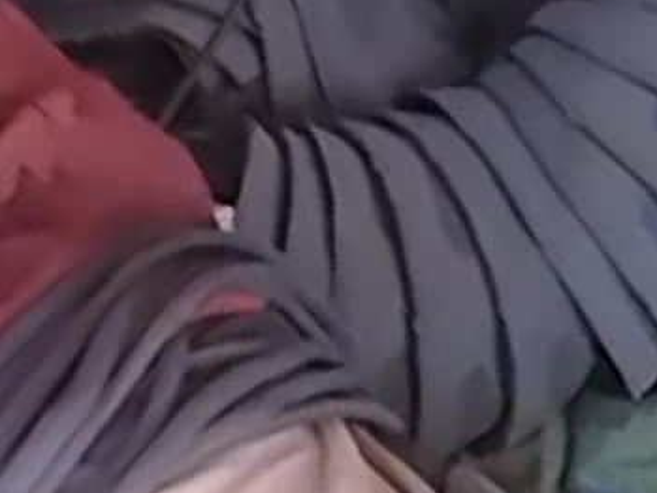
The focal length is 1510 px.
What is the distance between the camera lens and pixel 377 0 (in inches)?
29.06

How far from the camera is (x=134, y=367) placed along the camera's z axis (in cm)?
32.0

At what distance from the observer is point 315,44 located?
742mm

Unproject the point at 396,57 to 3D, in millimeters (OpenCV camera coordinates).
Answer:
(34, -93, 741)

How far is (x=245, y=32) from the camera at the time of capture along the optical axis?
2.424 feet

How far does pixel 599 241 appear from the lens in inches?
26.53

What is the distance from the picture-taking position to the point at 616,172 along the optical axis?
0.664 m

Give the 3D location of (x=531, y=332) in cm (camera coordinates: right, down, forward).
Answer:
(9.3, 3.9, 68.6)

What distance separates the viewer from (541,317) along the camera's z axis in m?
0.684

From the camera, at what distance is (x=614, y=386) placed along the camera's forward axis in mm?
741

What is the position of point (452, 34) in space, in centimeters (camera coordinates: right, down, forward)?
(6.2, -10.5, 74.4)

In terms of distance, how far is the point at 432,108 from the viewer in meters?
0.705
